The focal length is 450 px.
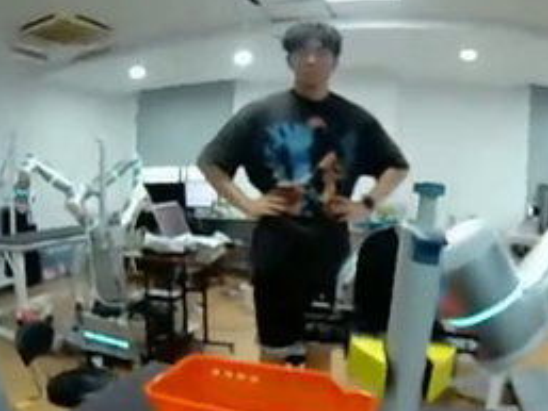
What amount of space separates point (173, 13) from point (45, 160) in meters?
2.59

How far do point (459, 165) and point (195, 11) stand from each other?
335.4 cm

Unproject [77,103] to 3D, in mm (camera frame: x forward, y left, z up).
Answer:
(5580, 2641, 1417)

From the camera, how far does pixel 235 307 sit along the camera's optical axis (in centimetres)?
409.9

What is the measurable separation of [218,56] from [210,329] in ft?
9.81

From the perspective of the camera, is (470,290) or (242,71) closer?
(470,290)

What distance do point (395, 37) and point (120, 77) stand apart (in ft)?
11.51

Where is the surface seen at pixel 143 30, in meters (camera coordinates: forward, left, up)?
(4.072, 1.296, 1.715)

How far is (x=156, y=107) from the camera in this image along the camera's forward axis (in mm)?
6420

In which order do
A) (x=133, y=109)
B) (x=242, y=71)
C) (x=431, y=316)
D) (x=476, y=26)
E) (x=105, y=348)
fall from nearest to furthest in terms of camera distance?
(x=431, y=316) → (x=105, y=348) → (x=476, y=26) → (x=242, y=71) → (x=133, y=109)

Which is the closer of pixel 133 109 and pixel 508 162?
pixel 508 162

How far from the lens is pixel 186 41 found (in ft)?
13.62

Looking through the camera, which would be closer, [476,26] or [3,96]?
[476,26]

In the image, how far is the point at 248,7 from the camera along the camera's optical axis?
359.2cm

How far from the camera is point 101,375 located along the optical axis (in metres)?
1.67

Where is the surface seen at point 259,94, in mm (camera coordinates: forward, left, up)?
(5916, 222, 1476)

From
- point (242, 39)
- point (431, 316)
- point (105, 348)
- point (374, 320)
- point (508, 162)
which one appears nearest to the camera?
point (431, 316)

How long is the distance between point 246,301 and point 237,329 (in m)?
0.79

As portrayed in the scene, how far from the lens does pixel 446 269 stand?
470 millimetres

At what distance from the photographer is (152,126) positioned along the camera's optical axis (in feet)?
21.19

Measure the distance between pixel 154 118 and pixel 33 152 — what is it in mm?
2009

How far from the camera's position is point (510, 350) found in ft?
1.46

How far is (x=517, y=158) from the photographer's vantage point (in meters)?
4.75
